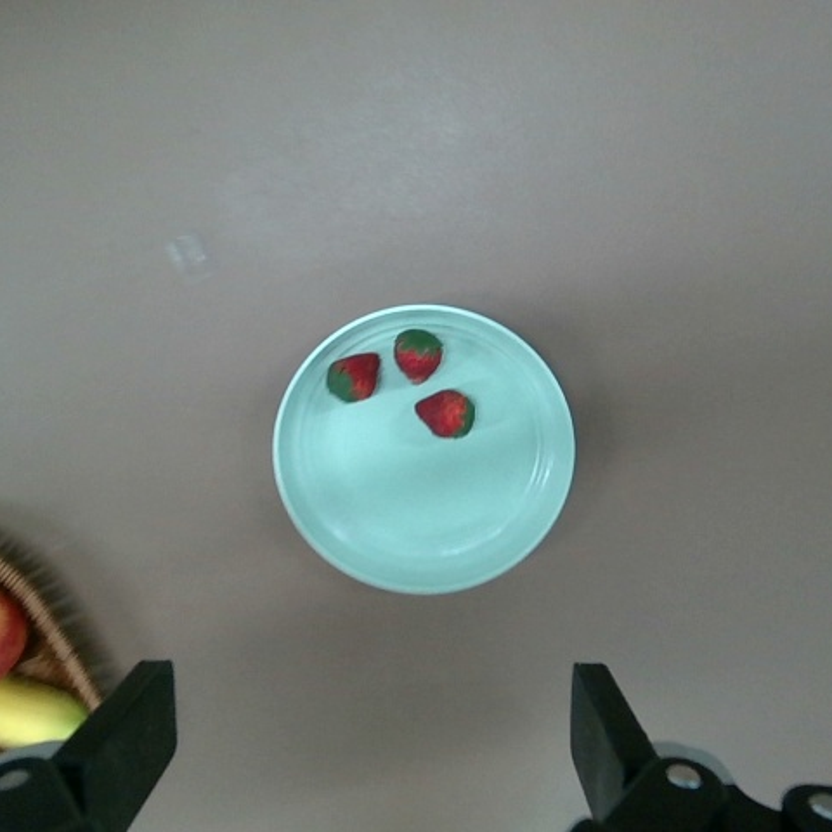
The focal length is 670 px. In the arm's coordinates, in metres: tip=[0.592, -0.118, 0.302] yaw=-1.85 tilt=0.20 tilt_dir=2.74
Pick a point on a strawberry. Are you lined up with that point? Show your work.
Strawberry: at (444, 411)
Spot straight below the gripper: (412, 391)
Offset right in the image ≈ 0.021 m
Offset up in the image ≈ -0.008 m
Image right, in the arm's axes = (cos(yaw), sin(yaw)) = (cos(-1.85), sin(-1.85)) = (-0.276, -0.961)
Image up, in the arm's axes = (-sin(yaw), cos(yaw)) = (0.961, -0.276)
Move = offset right × image right + offset up × image up = 0.021 × (-0.276, -0.961) + (-0.008) × (0.961, -0.276) = (-0.013, -0.018) m
New position = tip + move = (0.592, -0.118) + (-0.013, -0.018) = (0.579, -0.136) m
Distance to move = √((-0.013)² + (-0.018)²) = 0.022 m
Lined up (within 0.02 m)? 0.022 ≥ 0.02, so no
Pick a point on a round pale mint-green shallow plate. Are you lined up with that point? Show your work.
Round pale mint-green shallow plate: at (418, 512)
Spot straight below the gripper: (412, 391)
Offset right in the image ≈ 0.003 m
Offset up in the image ≈ -0.086 m
Image right, in the arm's axes = (cos(yaw), sin(yaw)) = (cos(-1.85), sin(-1.85)) = (-0.276, -0.961)
Image up, in the arm's axes = (-sin(yaw), cos(yaw)) = (0.961, -0.276)
Move = offset right × image right + offset up × image up = 0.003 × (-0.276, -0.961) + (-0.086) × (0.961, -0.276) = (-0.083, 0.021) m
New position = tip + move = (0.592, -0.118) + (-0.083, 0.021) = (0.509, -0.097) m
Distance to move = √((-0.083)² + 0.021²) = 0.086 m
Lined up (within 0.02 m)? 0.086 ≥ 0.02, so no
